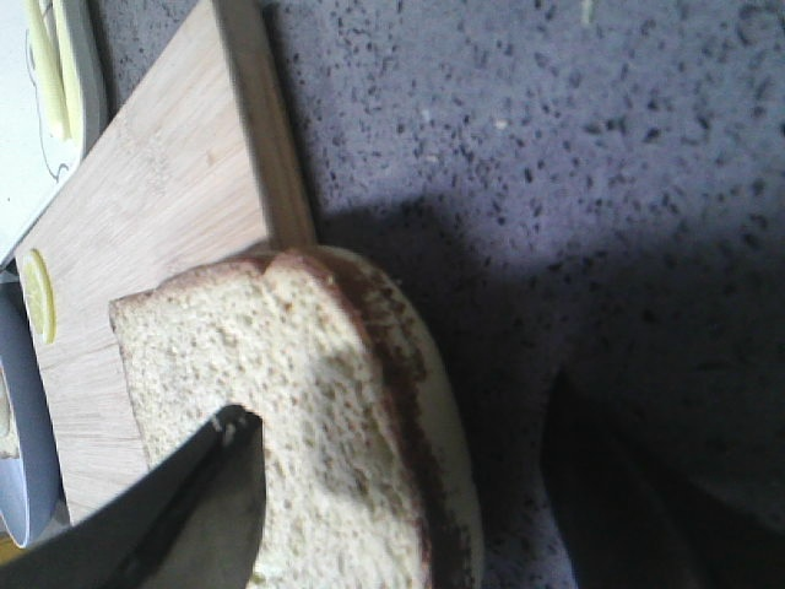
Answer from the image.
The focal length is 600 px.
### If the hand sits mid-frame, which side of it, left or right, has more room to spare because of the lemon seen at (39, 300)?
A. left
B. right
B.

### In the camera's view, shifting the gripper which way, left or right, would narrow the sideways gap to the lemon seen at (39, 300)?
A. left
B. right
A.

